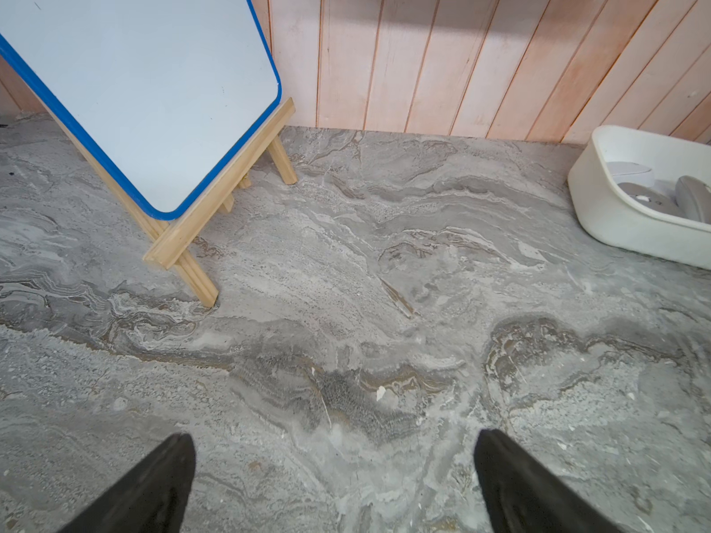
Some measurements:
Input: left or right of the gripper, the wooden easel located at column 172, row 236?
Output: Left.
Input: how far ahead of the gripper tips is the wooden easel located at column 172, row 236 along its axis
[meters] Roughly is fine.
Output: About 0.15 m.
